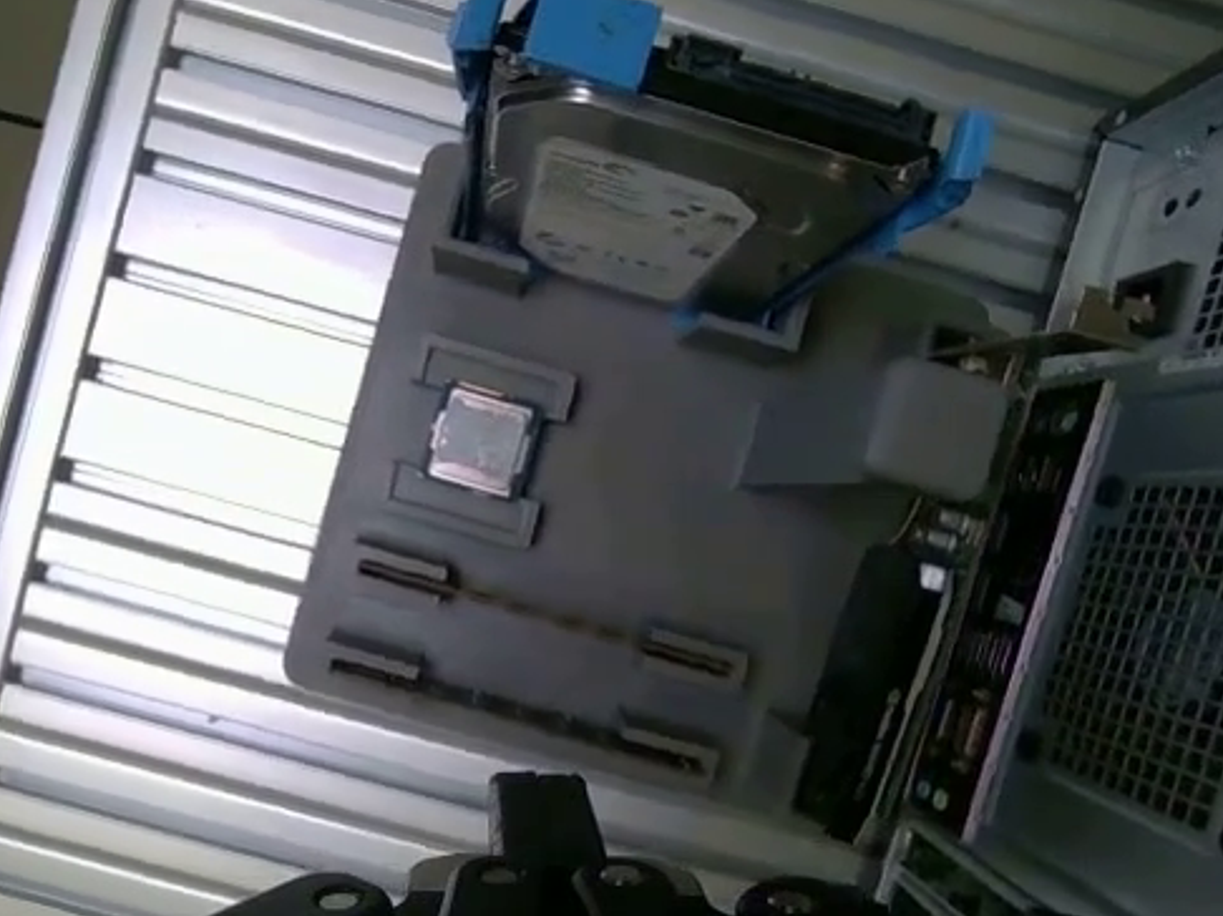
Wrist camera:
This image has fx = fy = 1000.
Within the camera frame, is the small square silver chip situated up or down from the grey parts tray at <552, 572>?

up

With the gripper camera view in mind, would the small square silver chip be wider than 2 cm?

yep

